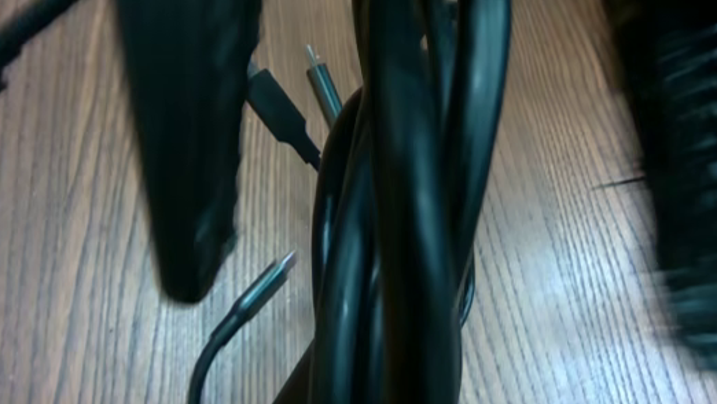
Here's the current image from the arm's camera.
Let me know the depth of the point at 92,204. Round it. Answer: 25 cm.
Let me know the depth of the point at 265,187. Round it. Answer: 26 cm.
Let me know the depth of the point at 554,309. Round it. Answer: 25 cm.
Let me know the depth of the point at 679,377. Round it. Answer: 24 cm.
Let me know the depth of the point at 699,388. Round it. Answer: 24 cm.
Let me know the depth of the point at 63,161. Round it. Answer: 25 cm.
